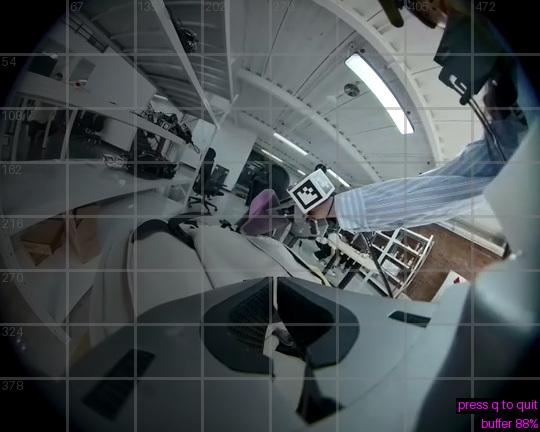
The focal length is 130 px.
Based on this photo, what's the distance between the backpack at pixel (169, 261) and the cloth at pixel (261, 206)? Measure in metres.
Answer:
0.29 meters.
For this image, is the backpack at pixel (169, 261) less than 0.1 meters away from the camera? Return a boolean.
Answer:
False
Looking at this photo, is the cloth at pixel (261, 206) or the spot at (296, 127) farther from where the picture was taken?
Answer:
The spot at (296, 127).
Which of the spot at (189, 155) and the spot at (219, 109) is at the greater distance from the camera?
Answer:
The spot at (189, 155).
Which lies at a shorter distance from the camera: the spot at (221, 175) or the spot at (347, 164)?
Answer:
The spot at (347, 164).
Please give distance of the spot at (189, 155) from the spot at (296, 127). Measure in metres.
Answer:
4.08 meters.
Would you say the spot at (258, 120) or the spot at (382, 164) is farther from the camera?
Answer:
The spot at (258, 120).
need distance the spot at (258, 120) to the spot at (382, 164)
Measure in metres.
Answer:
3.96 meters.
